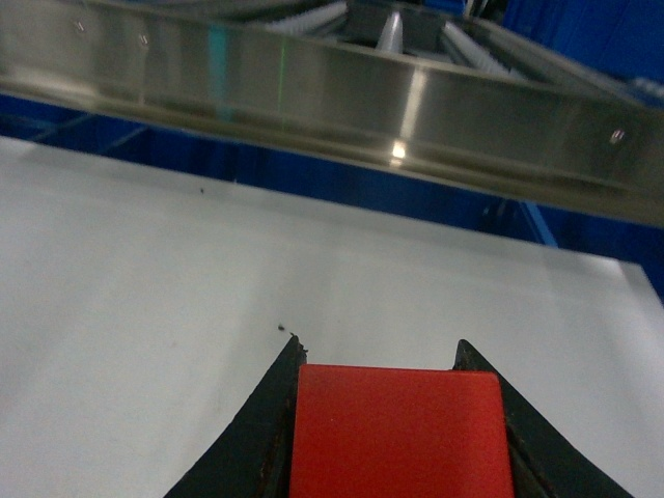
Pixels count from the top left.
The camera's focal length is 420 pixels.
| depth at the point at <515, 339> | 376 mm |
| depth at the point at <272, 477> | 67 mm |
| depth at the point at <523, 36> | 905 mm |
